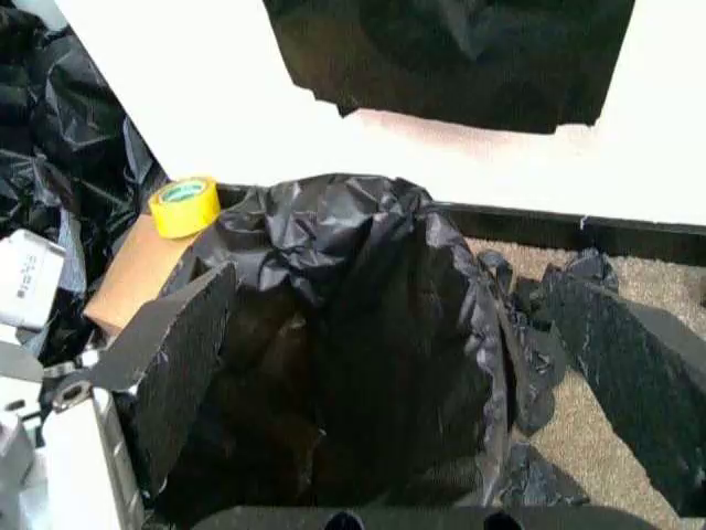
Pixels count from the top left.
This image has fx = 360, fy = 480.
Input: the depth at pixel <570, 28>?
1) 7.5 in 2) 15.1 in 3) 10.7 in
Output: 3)
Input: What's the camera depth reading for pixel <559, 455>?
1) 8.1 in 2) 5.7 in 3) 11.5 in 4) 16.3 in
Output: 4)
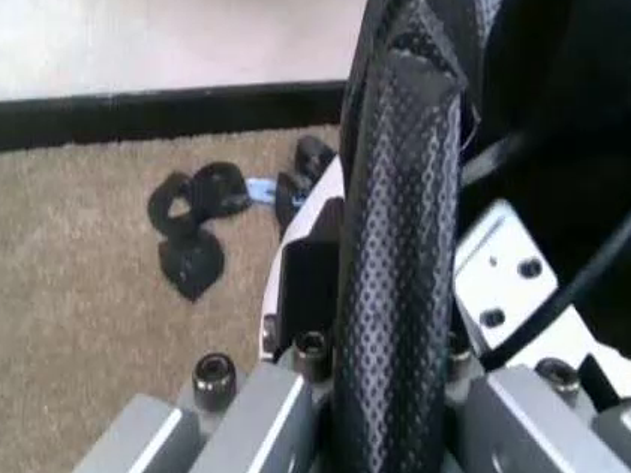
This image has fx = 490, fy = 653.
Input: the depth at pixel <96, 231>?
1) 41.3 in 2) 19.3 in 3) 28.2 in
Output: 2)
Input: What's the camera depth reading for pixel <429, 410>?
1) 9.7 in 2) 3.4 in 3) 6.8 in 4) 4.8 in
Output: 2)
